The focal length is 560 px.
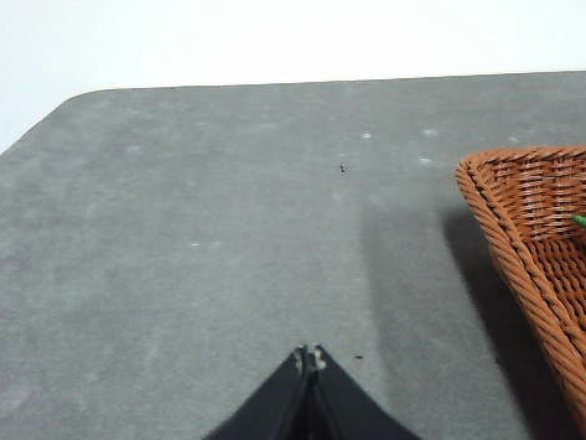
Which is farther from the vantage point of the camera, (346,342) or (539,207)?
(539,207)

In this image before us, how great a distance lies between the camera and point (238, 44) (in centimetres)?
71.9

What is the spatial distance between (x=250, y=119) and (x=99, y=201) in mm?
220

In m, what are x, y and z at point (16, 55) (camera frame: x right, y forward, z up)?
(-0.342, 0.724, 0.203)

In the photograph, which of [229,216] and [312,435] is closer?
[312,435]

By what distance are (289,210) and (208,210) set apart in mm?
65

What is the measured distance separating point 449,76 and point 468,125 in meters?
0.178

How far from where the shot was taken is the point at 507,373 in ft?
0.933

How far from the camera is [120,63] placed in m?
0.730

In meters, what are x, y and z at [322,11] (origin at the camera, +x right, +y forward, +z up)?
(0.036, 0.700, 0.253)

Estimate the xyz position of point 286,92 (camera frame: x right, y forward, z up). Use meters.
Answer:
(-0.008, 0.720, 0.161)

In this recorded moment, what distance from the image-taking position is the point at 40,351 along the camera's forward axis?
12.51 inches

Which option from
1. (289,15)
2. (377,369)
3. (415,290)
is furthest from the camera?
(289,15)

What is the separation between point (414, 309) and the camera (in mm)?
333

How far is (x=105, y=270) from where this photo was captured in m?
0.386

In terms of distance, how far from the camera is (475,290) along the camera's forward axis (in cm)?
34.6

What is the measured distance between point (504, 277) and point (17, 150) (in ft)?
1.676

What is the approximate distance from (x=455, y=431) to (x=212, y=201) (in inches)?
11.03

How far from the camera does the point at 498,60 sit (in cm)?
72.9

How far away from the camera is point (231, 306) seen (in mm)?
345

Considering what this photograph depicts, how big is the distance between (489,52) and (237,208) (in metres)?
0.448

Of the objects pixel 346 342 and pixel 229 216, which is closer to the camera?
pixel 346 342

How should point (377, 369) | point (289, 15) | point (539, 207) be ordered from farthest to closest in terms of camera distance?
point (289, 15) → point (539, 207) → point (377, 369)
